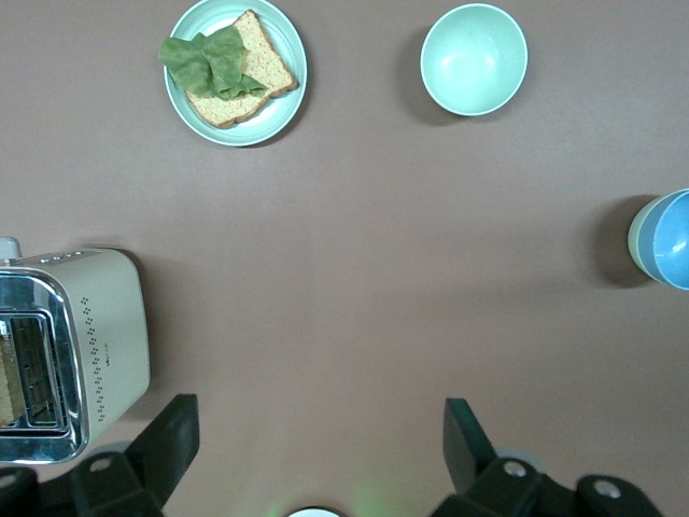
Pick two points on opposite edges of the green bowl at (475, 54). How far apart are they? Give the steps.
Actual span ~ 13.5 cm
Opposite edges: (421, 59), (526, 59)
Span in the image = 526 - 421 = 105 px
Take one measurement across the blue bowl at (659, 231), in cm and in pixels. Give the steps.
Actual span ~ 11.2 cm
Opposite edges: (658, 198), (658, 281)
Span in the image = 281 - 198 = 83 px
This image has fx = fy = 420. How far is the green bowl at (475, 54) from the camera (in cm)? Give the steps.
Depth = focal length * actual span / span in the image = 420 * 13.5 / 105 = 54.0 cm
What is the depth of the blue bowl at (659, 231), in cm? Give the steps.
Depth = focal length * actual span / span in the image = 420 * 11.2 / 83 = 56.7 cm
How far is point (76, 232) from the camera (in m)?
0.64
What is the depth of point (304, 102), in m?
0.60
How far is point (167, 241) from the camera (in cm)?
64.0
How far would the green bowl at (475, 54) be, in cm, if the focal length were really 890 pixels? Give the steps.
Depth = focal length * actual span / span in the image = 890 * 13.5 / 105 = 114.4 cm
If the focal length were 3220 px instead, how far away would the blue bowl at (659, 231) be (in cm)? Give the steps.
Depth = focal length * actual span / span in the image = 3220 * 11.2 / 83 = 434.5 cm
